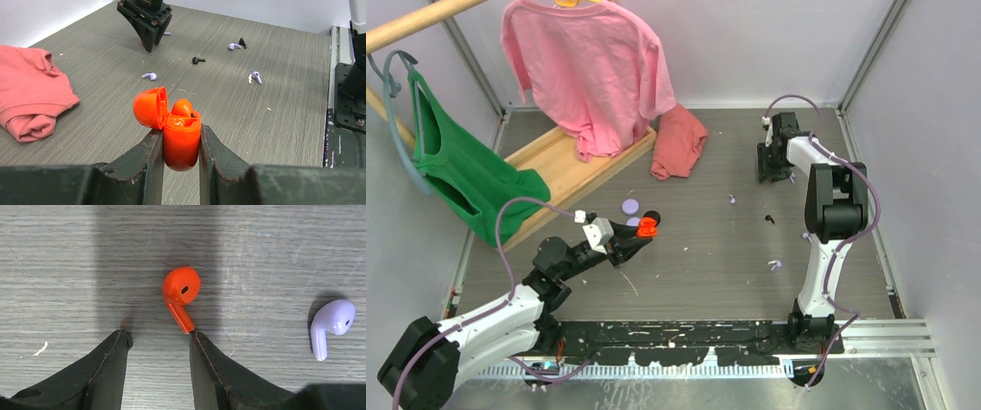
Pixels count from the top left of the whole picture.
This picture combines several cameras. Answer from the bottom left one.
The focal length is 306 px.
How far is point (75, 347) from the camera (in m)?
0.155
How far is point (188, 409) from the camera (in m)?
0.171
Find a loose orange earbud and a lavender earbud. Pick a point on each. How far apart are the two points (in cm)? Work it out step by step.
Loose orange earbud: at (180, 293), depth ≈ 13.3 cm
Lavender earbud: at (332, 322), depth ≈ 13.3 cm
Gap in the image plane ≈ 6.8 cm
Depth gap = 13.3 − 13.3 = 0.0 cm
Straight-line distance = √(gap in the image plane² + depth gap²) = √(6.8² + 0.0²) = 6.8 cm
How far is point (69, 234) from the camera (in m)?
0.129
